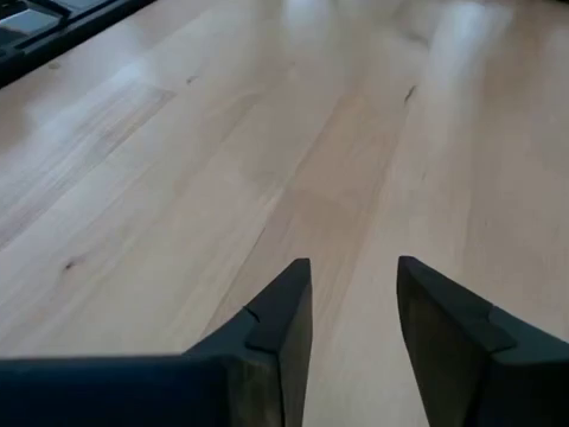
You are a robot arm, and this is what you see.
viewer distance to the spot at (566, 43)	14.0 inches
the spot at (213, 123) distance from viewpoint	9.4 inches
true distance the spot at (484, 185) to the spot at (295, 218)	4.5 inches
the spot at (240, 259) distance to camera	6.9 inches
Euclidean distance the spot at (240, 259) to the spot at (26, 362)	5.4 inches
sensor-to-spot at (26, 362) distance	1.5 inches
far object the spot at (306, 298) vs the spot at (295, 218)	the spot at (295, 218)
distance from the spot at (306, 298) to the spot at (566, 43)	16.8 inches
